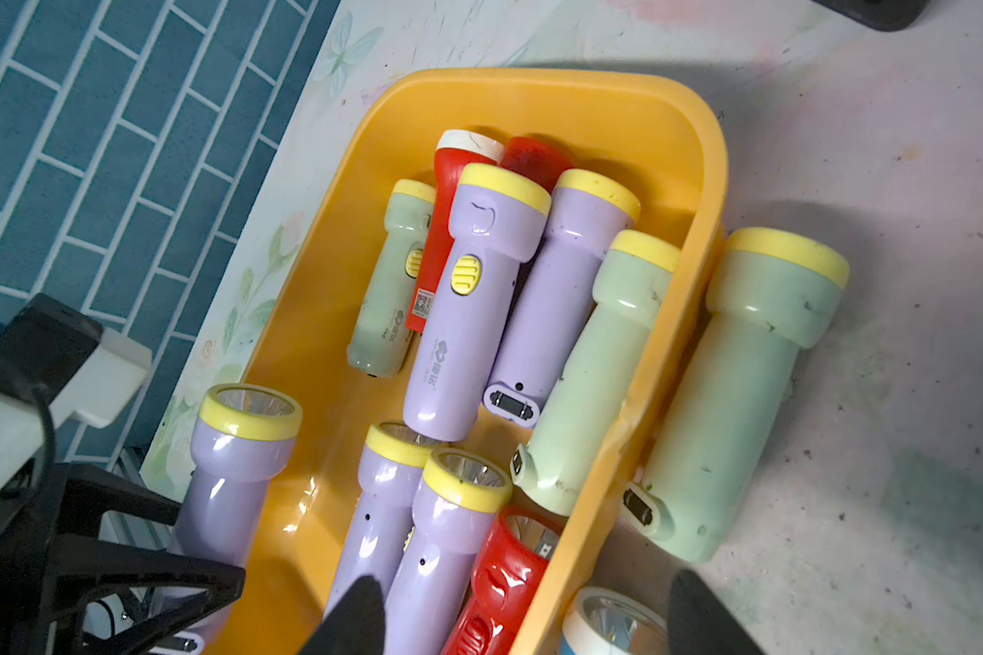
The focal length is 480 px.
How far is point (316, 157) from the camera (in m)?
0.497
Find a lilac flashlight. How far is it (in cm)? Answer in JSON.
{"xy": [238, 461], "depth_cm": 23.3}
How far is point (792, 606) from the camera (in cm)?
18.0
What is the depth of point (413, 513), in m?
0.233
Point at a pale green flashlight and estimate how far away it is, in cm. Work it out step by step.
Position in the image: (737, 387)
Opposite edges: (669, 552), (797, 235)
Apparent size = √((797 - 669)² + (552 - 235)²) = 342 px
Physical size ≈ 11.8 cm
Depth = focal length · physical size / apparent size = 480 · 11.8 / 342 = 16.6 cm
